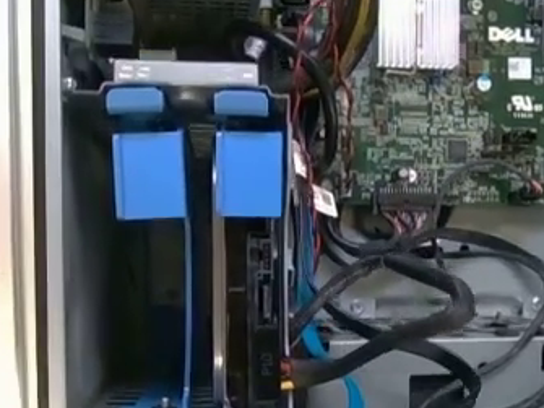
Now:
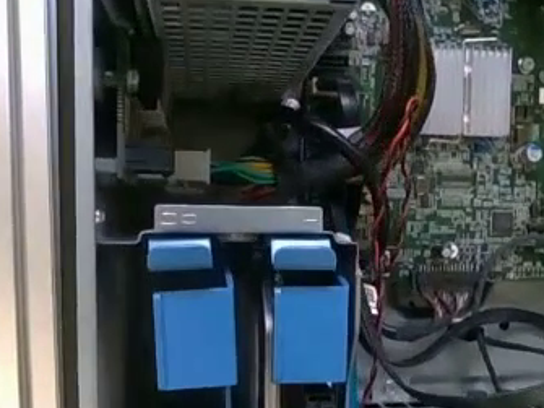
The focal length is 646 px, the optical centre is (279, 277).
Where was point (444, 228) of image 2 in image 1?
[402, 154]
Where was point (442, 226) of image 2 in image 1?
[401, 153]
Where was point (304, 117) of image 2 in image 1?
[260, 30]
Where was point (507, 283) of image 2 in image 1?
[464, 207]
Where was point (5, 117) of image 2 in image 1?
[4, 58]
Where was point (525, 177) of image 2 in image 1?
[477, 108]
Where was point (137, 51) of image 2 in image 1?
out of view
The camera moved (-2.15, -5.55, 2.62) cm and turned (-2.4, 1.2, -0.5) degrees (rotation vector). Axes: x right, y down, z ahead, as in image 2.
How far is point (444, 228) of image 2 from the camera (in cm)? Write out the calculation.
In image 1: (402, 154)
Lens distortion: small
Corrected for the turn = (402, 154) rotated by (2.4, -1.2, 0.5) degrees = (390, 127)
Shift in y = 127 - 228 = -101 px
Pixels from centre = 127 - 277 = -150 px
Depth = (focal length * move down - pixels from centre * move ahead) / shift = (646 * (-5.55) - (-150) * 2.62) / (-101) = (-3585.3 - (-393)) / (-101) = -3192.3 / (-101) = 31.6 cm
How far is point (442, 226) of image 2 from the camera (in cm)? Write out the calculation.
In image 1: (401, 153)
Lens distortion: small
Corrected for the turn = (401, 153) rotated by (2.4, -1.2, 0.5) degrees = (389, 126)
Shift in y = 126 - 226 = -100 px
Pixels from centre = 126 - 277 = -151 px
Depth = (focal length * move down - pixels from centre * move ahead) / shift = (646 * (-5.55) - (-151) * 2.62) / (-100) = (-3585.3 - (-395.62)) / (-100) = -3189.68 / (-100) = 31.9 cm
